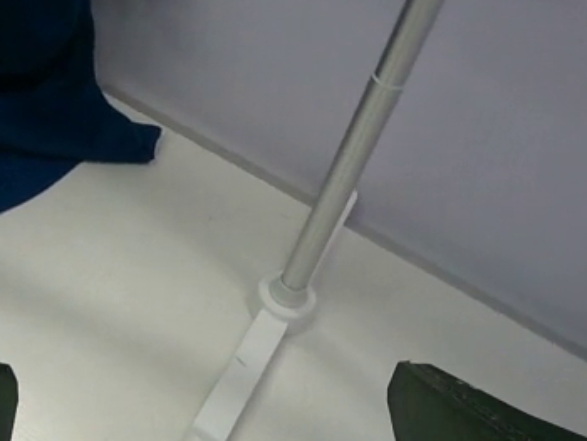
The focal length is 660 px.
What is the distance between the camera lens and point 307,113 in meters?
0.72

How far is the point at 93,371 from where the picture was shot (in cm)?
50.8

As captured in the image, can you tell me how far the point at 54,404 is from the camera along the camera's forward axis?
477mm

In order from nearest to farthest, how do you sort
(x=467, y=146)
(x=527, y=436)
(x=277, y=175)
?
(x=527, y=436) < (x=467, y=146) < (x=277, y=175)

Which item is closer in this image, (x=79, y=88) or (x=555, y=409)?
(x=555, y=409)

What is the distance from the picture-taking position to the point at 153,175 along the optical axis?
68.5 cm

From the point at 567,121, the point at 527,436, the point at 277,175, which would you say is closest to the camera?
the point at 527,436

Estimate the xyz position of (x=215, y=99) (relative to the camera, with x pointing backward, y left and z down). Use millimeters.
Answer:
(-747, 88, -134)

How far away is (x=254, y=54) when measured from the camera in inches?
27.54

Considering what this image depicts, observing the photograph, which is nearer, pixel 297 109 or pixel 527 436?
pixel 527 436

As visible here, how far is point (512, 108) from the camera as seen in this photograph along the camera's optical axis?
641mm

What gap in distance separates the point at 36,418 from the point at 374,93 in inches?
13.23

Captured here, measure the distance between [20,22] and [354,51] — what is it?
32.4 centimetres

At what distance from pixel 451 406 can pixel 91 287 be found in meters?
0.49

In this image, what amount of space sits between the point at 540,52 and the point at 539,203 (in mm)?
151

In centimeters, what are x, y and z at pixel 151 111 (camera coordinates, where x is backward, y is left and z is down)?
(-76.4, 16.5, -12.6)

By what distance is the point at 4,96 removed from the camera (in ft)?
2.14

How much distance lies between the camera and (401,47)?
1.423 feet

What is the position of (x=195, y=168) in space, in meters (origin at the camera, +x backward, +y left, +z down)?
(-0.715, 0.107, -0.056)

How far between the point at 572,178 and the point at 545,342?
0.590 feet

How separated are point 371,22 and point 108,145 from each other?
0.931 feet

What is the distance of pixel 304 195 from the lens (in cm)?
75.2

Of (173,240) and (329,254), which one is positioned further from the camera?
(329,254)
